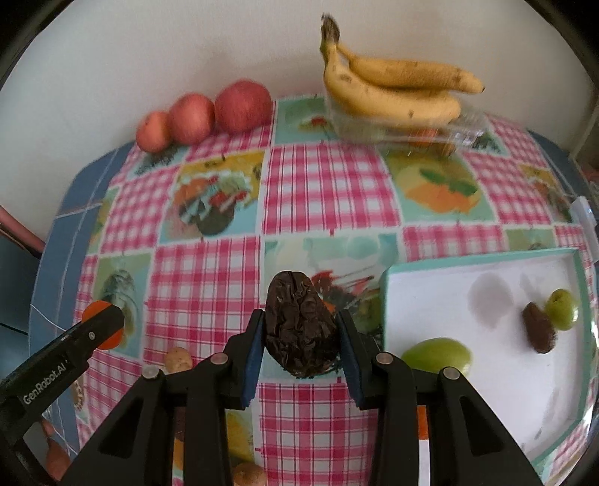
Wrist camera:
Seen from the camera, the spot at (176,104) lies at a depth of 23.9 cm.
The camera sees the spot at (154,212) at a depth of 23.7 cm.
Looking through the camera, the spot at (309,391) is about 15.2 cm away.
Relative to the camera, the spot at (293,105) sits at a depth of 29.1 cm.
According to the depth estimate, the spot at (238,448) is 13.6 cm from the camera.
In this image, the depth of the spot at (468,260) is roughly 14.7 cm.
